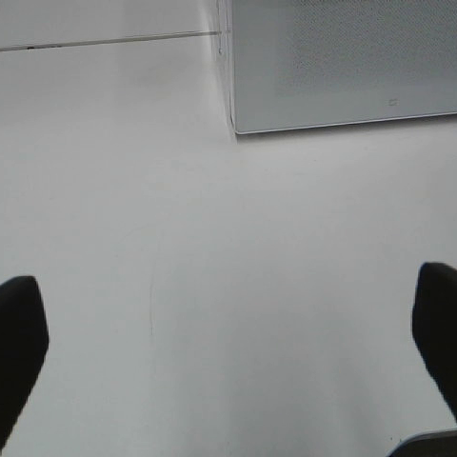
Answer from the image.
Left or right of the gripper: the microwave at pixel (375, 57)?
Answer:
The answer is right.
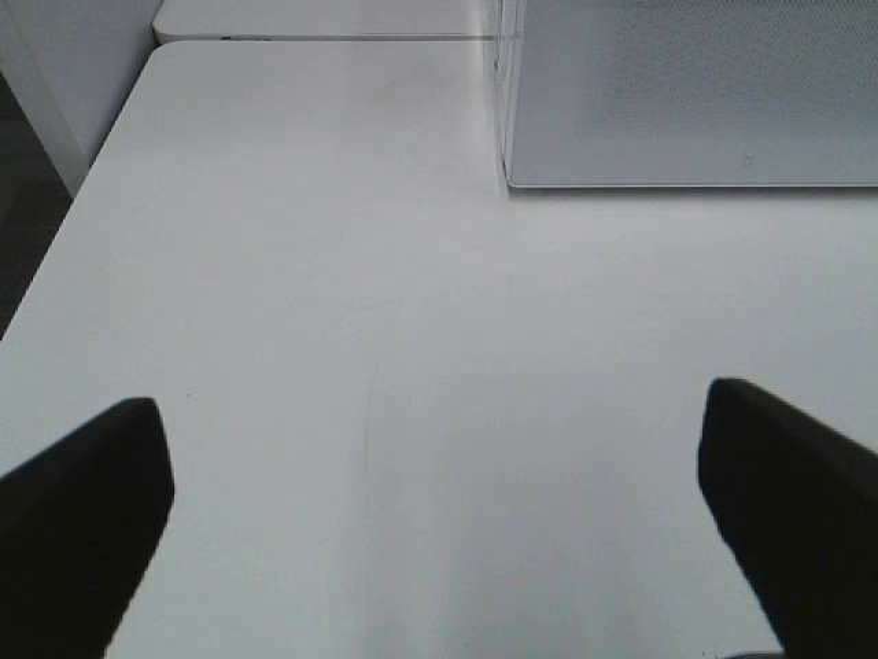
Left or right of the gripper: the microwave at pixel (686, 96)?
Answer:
The answer is right.
